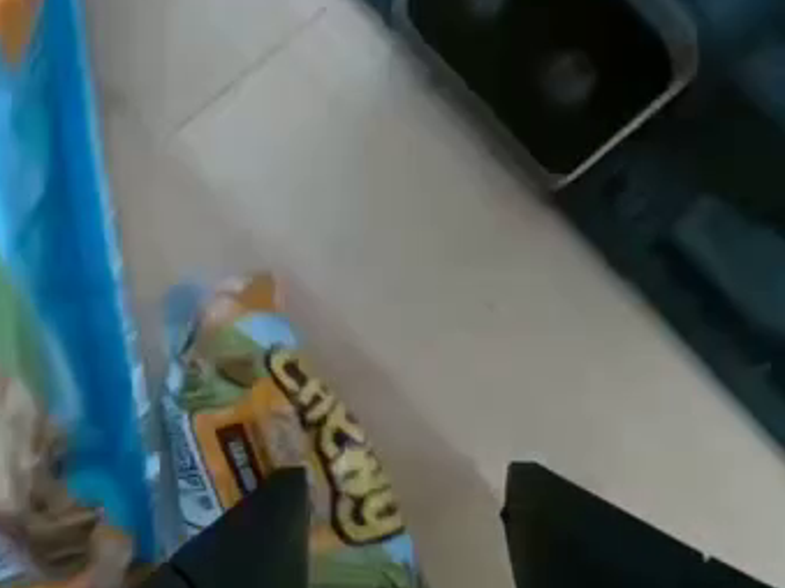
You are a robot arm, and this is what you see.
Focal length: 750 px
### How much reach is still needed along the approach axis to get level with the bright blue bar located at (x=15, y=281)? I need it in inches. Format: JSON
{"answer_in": 0.3}

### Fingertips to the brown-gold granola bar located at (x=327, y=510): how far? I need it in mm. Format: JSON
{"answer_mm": 13}

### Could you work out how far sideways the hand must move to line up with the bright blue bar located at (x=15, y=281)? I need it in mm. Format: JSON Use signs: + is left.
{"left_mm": 55}

